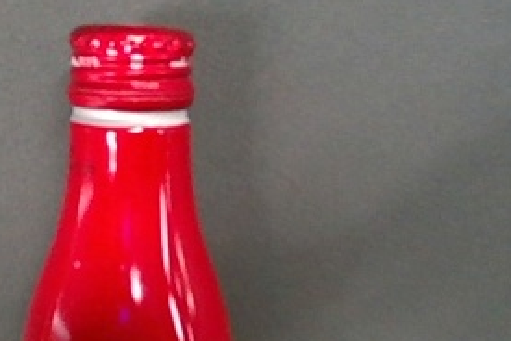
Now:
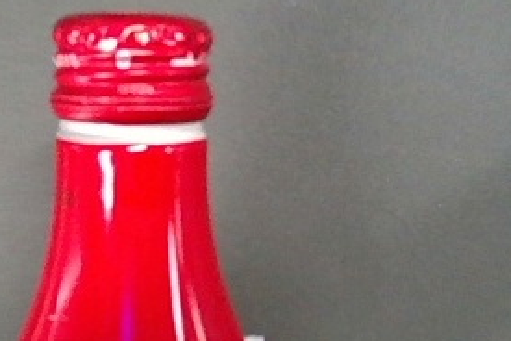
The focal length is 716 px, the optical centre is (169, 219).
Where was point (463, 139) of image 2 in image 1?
[348, 92]
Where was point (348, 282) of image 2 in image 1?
[233, 245]
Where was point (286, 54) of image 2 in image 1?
[157, 3]
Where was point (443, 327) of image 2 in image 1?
[333, 289]
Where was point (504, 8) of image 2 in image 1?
out of view
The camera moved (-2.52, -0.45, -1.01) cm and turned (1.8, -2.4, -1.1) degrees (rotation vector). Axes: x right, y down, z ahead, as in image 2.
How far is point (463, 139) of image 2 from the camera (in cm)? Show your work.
Same point in image 1: (348, 92)
Lens distortion: small
Without the rotation = (348, 92) rotated by (-1.8, 2.4, 1.1) degrees = (381, 118)
Parallax in x = 381 - 463 = -82 px
Pixels from centre = 381 - 169 = 212 px
Depth = (focal length · move right - pixels from centre · move ahead) / parallax = (716 · (-2.52) - 212 · (-1.01)) / (-82) = (-1804.32 - (-214.12)) / (-82) = -1590.2 / (-82) = 19.4 cm
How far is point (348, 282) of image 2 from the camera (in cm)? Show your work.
Same point in image 1: (233, 245)
Lens distortion: small
Without the rotation = (233, 245) rotated by (-1.8, 2.4, 1.1) degrees = (263, 269)
Parallax in x = 263 - 348 = -85 px
Pixels from centre = 263 - 169 = 94 px
Depth = (focal length · move right - pixels from centre · move ahead) / parallax = (716 · (-2.52) - 94 · (-1.01)) / (-85) = (-1804.32 - (-94.94)) / (-85) = -1709.38 / (-85) = 20.1 cm
